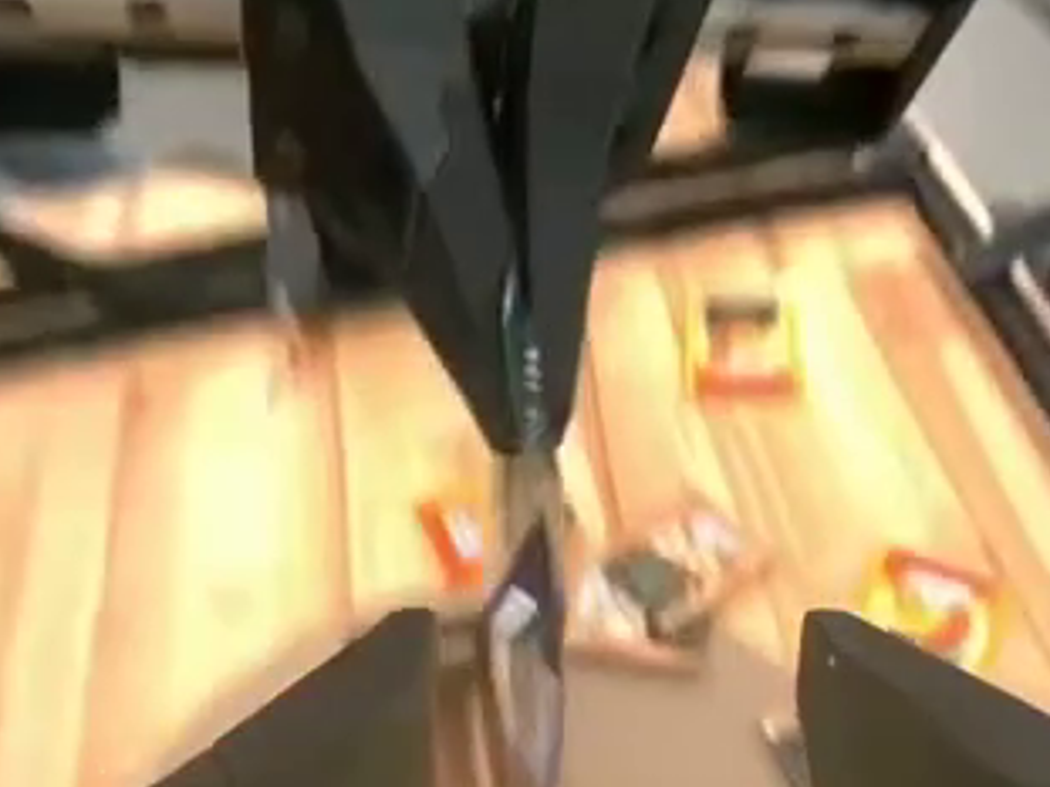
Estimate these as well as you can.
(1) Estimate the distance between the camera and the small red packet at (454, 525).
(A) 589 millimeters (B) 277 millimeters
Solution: (A) 589 millimeters
